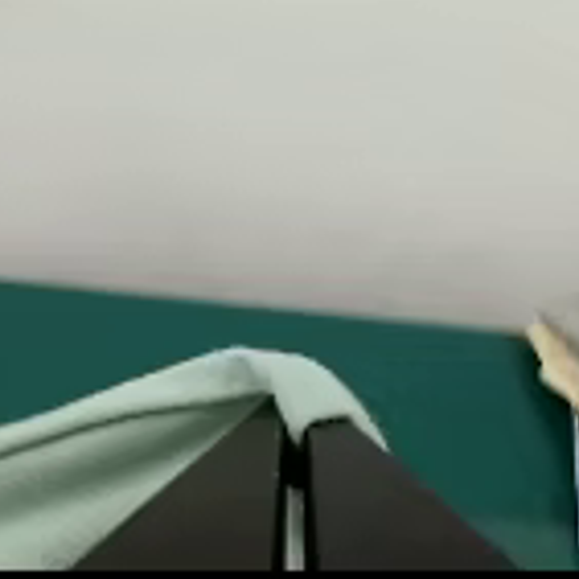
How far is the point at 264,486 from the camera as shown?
0.416 ft

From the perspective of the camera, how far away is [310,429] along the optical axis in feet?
0.493

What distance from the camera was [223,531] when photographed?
0.112m

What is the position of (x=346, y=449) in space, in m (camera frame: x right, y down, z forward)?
(0.008, 0.024, 0.141)

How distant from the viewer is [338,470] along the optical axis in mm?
133

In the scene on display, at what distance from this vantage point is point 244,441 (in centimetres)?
14.1

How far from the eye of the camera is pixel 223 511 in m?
0.117

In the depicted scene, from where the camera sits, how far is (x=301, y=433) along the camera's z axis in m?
0.150

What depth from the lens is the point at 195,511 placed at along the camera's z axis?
0.385 feet

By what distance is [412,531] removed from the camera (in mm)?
113
